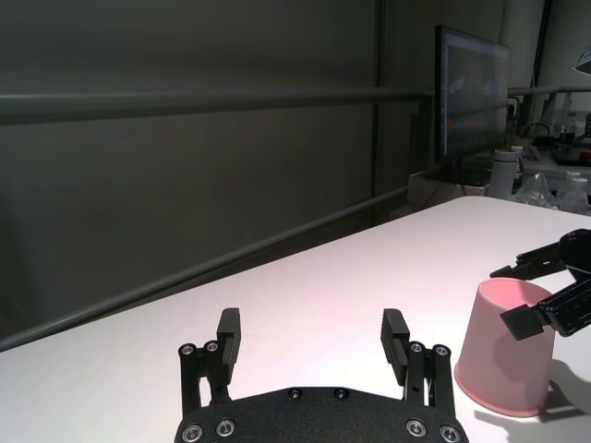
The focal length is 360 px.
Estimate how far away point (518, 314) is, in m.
0.23
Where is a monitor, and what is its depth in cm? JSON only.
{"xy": [471, 64], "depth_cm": 110.4}
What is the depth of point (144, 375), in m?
0.31
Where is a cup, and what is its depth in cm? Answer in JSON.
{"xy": [501, 371], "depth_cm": 25.5}
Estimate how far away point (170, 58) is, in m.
0.83
